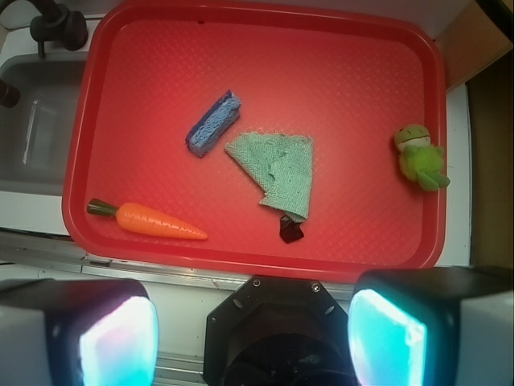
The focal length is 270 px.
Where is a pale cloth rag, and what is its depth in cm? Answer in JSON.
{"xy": [275, 172], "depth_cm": 27.3}
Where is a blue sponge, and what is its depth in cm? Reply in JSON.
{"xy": [213, 124], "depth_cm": 26.8}
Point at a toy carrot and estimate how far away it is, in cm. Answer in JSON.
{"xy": [157, 221], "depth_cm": 26.6}
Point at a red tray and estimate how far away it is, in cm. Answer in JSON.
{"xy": [354, 48], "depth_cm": 30.1}
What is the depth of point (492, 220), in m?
0.264
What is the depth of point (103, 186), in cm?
28.8
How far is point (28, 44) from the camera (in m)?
0.313
